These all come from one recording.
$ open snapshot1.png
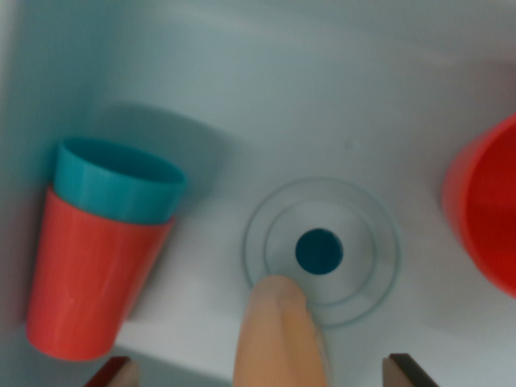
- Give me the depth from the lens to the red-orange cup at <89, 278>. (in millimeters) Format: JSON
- {"answer_mm": 157}
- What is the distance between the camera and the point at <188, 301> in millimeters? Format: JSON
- {"answer_mm": 193}
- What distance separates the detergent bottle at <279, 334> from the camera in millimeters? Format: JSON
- {"answer_mm": 142}
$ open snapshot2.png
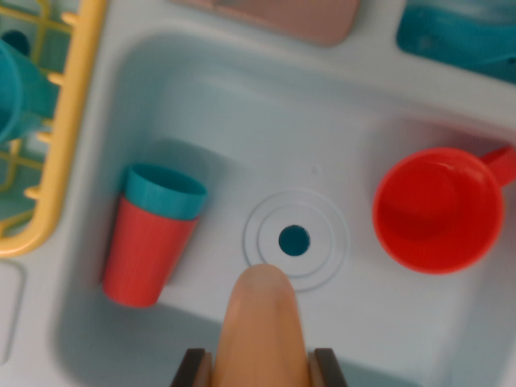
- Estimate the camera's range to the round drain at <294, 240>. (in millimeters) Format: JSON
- {"answer_mm": 280}
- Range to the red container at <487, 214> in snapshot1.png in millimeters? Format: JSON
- {"answer_mm": 177}
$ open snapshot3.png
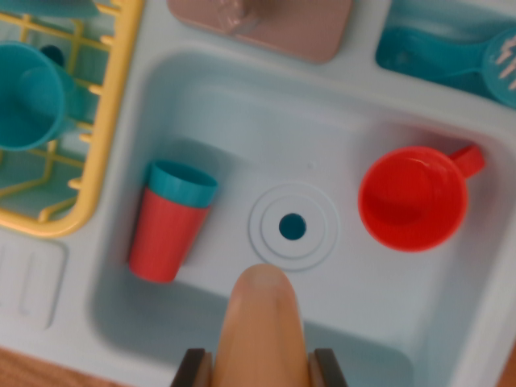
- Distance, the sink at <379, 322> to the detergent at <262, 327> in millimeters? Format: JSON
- {"answer_mm": 211}
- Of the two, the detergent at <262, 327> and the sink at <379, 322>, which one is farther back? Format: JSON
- {"answer": "sink"}
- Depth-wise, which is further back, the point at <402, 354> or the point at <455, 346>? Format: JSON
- {"answer": "point at <402, 354>"}
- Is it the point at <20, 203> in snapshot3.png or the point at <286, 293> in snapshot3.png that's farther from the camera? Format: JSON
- {"answer": "point at <20, 203> in snapshot3.png"}
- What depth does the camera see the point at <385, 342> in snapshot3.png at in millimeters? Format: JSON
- {"answer_mm": 328}
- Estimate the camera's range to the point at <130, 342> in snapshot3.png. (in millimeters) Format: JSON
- {"answer_mm": 288}
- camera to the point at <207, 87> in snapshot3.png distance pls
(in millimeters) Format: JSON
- {"answer_mm": 309}
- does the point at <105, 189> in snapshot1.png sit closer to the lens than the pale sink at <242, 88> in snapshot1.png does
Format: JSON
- {"answer": true}
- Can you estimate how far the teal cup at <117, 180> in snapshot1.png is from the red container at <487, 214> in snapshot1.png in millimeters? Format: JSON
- {"answer_mm": 128}
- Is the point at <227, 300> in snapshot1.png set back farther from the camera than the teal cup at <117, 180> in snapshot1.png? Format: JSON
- {"answer": true}
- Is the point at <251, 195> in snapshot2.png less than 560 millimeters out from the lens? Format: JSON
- {"answer": true}
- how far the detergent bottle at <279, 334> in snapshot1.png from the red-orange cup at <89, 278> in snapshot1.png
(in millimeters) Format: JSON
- {"answer_mm": 63}
